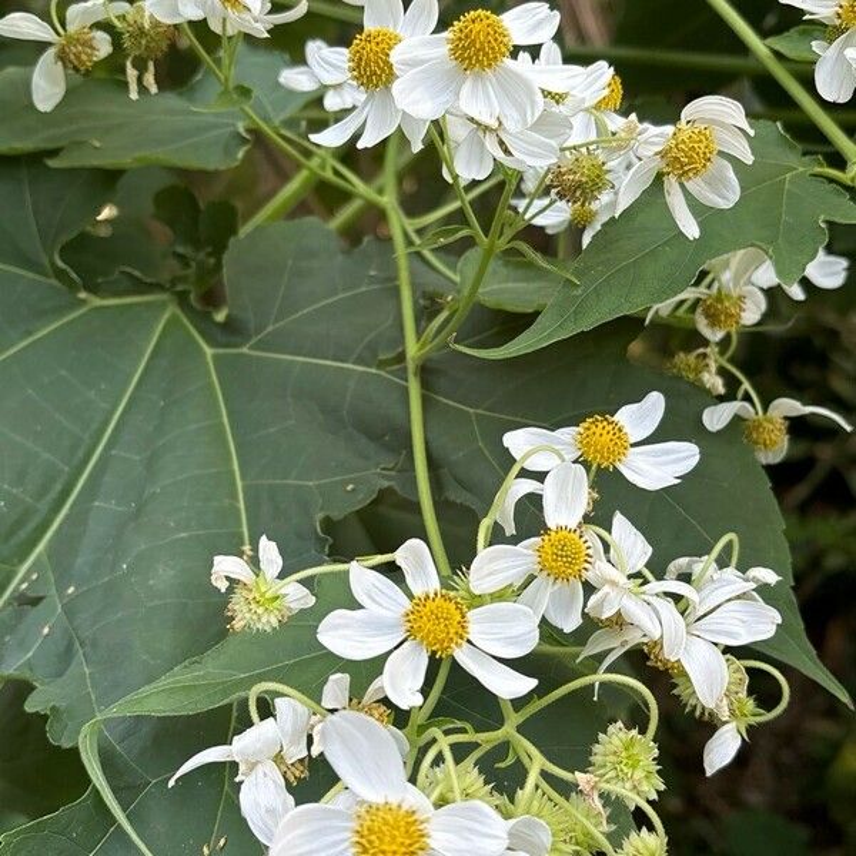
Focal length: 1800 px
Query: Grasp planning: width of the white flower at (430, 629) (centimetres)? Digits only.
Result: 3.9
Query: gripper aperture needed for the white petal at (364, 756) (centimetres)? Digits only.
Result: 1.2
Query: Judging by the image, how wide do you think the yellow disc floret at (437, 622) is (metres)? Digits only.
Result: 0.013
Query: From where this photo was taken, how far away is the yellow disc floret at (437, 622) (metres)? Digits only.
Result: 0.354
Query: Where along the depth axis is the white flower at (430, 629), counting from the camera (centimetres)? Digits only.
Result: 35.4
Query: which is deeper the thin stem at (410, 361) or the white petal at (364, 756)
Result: thin stem
